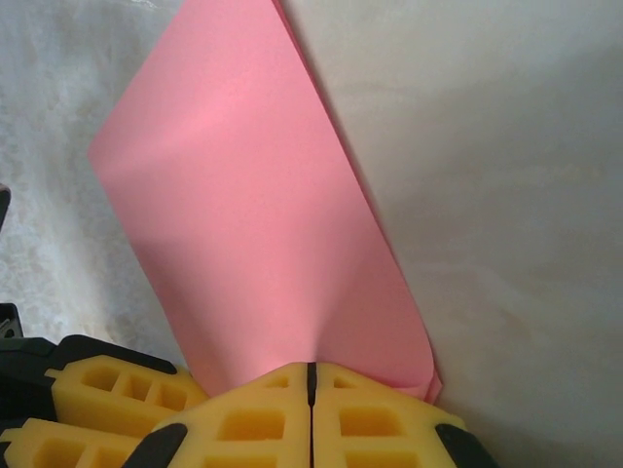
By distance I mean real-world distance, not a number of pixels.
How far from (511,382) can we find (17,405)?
5.28 inches

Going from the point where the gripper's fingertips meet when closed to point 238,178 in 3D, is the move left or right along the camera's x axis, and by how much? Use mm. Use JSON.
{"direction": "left", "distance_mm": 20}

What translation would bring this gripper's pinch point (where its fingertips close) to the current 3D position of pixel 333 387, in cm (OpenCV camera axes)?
(0.4, -0.5, -1.5)

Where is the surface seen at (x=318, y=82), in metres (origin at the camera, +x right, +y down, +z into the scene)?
(0.001, -0.032, 0.077)

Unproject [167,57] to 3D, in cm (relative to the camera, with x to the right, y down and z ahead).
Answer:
(-4.1, -5.2, 10.9)

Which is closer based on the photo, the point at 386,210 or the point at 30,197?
the point at 386,210

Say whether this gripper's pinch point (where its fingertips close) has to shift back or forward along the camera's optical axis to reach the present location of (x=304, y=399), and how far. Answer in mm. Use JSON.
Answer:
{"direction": "back", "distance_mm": 22}

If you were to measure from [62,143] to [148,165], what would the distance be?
0.084m

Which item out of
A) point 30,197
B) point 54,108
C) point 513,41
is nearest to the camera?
point 513,41

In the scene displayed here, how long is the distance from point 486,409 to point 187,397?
0.100 metres

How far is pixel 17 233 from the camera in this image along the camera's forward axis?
0.286 metres

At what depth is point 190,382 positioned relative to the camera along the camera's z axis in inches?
5.42

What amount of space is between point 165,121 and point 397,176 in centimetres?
8.0

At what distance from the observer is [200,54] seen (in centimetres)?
9.9

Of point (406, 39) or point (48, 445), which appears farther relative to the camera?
point (48, 445)

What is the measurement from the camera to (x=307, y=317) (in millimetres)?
94

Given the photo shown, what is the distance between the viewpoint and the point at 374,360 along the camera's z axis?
0.272ft

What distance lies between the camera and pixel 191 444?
0.059 metres

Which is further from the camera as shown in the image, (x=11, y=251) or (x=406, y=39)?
(x=11, y=251)

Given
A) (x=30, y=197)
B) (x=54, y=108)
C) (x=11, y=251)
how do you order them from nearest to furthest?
(x=54, y=108)
(x=30, y=197)
(x=11, y=251)

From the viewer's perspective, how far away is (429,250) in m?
0.069

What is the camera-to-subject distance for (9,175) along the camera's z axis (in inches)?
10.47

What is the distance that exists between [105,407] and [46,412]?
1.8cm

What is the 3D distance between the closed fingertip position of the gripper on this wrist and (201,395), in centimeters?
6.1

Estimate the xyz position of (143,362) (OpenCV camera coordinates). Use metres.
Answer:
(-0.060, 0.045, 0.137)

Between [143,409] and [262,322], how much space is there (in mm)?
51

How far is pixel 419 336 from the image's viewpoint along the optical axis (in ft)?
0.244
